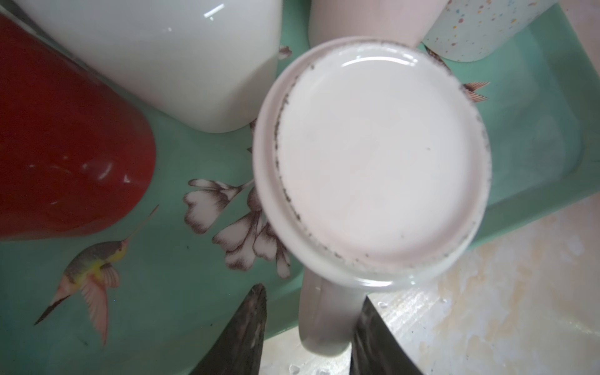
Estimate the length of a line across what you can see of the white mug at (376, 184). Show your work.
True size ≈ 7.2 cm
Edge pixels: (267, 217), (489, 151)
Apparent size = √((489 − 267)² + (217 − 151)²) = 232 px
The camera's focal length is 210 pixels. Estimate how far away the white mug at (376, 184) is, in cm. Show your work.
Depth = focal length × true size / apparent size = 210 × 7.2 / 232 = 6.5 cm
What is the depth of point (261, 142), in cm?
6.1
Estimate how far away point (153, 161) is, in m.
0.135
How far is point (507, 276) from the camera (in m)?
0.152
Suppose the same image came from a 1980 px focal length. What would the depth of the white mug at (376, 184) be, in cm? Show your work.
Depth = focal length × true size / apparent size = 1980 × 7.2 / 232 = 61.4 cm
